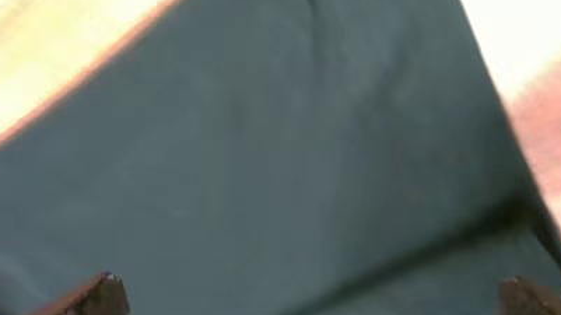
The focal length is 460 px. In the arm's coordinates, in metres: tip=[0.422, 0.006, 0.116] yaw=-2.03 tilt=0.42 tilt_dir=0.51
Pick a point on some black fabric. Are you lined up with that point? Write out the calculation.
Black fabric: pixel (277, 168)
Going straight down, the gripper lands at: (402, 160)
Error right in the image ~ -0.063 m
Error up in the image ~ -0.011 m
Image right, in the arm's axes = (cos(yaw), sin(yaw)) = (cos(-2.03), sin(-2.03)) = (-0.443, -0.896)
Image up, in the arm's axes = (-sin(yaw), cos(yaw)) = (0.896, -0.443)
Move = error right * image right + error up * image up = -0.063 * (-0.443, -0.896) + (-0.011) * (0.896, -0.443) = (0.018, 0.061) m
Goal = tip + move = (0.422, 0.006) + (0.018, 0.061) = (0.440, 0.067) m
Length of the move = sqrt(0.018**2 + 0.061**2) = 0.064 m
Lined up (within 0.02 m)? 0.064 >= 0.02, so no
